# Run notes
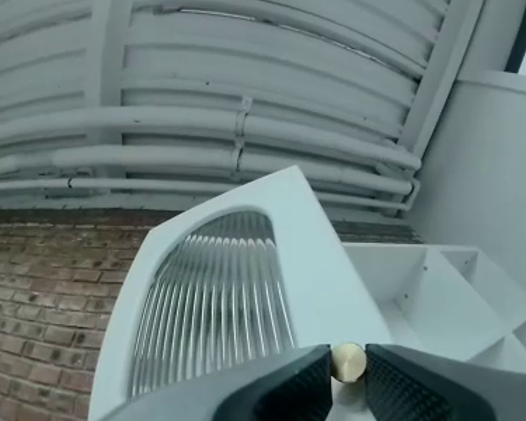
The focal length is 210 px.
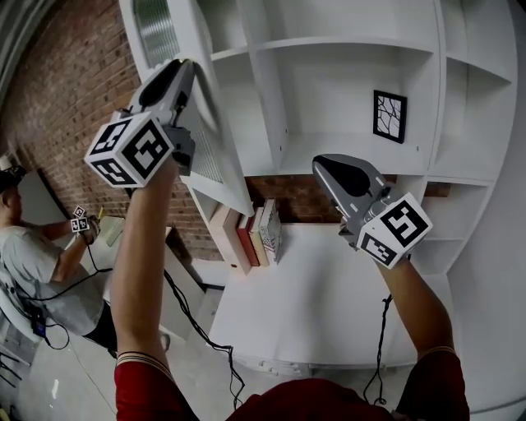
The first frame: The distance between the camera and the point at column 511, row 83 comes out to 53.1 cm.
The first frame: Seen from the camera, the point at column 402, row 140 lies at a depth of 126.6 cm.
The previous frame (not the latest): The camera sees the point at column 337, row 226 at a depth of 111.3 cm.
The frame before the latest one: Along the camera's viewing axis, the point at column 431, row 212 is 106.9 cm out.
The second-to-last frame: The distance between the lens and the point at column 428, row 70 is 102.3 cm.
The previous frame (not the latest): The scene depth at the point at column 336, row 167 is 100.1 cm.
